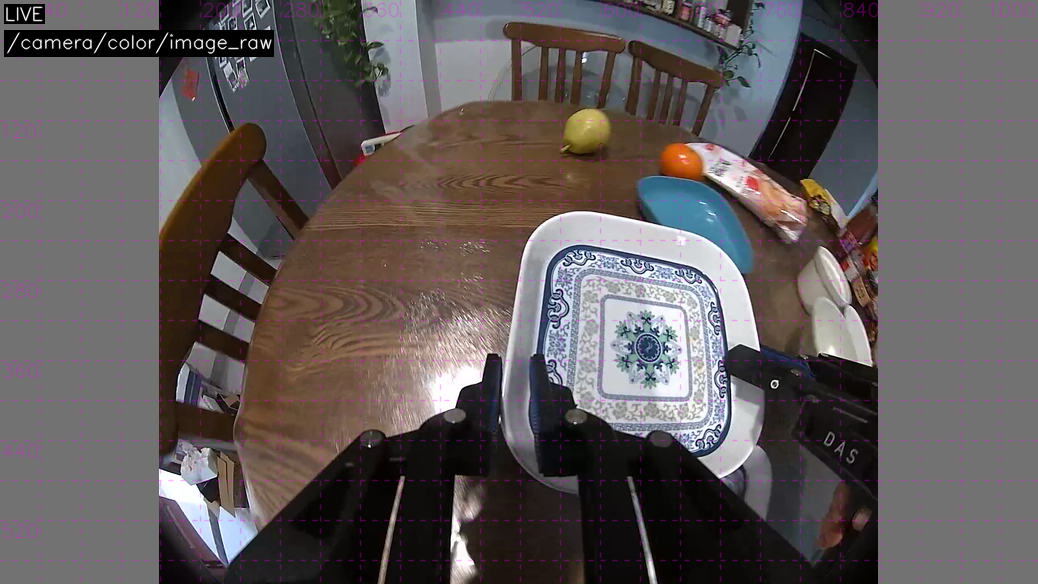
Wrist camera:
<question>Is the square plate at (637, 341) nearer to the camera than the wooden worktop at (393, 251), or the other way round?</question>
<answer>the square plate</answer>
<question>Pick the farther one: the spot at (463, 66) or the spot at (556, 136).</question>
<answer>the spot at (463, 66)</answer>
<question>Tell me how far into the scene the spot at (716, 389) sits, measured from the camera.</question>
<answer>12.4 cm</answer>
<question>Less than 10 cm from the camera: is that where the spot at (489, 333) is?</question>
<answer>no</answer>
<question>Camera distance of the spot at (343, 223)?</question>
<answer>23.9 cm</answer>
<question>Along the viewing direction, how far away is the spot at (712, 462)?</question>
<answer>10.2 cm</answer>
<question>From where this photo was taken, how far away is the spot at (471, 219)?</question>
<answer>24.2 cm</answer>
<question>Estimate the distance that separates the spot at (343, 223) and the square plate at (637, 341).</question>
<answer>28.7 cm</answer>
